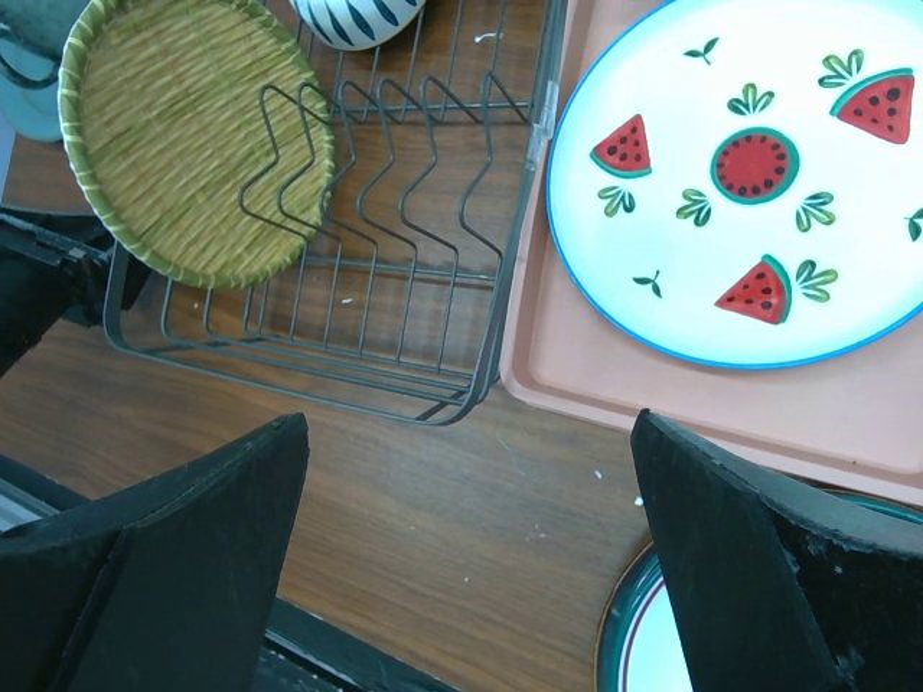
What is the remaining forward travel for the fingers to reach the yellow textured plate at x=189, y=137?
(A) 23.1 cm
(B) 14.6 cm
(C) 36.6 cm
(A)
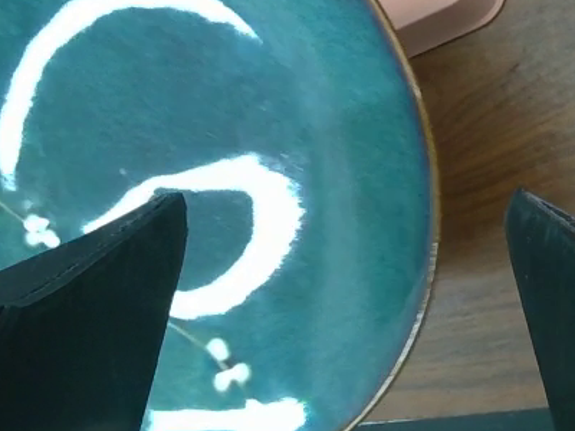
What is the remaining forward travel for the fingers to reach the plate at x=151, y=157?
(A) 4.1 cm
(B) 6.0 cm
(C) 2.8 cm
(A)
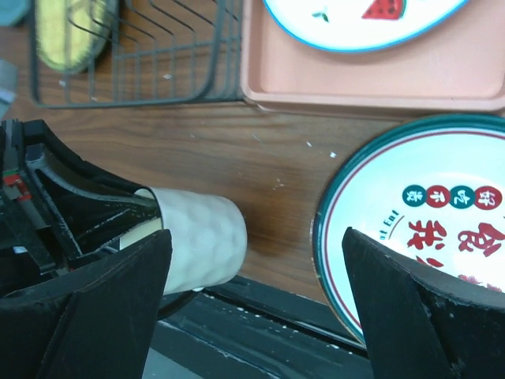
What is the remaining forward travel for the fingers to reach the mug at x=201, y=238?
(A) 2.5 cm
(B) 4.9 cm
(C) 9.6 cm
(B)
